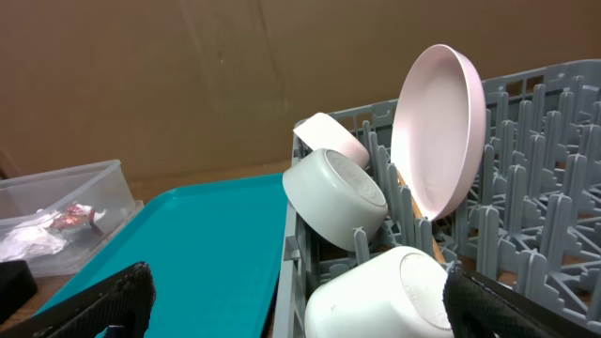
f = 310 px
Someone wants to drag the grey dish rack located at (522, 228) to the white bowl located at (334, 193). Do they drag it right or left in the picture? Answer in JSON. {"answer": "left"}
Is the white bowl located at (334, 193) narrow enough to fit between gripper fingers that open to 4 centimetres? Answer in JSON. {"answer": false}
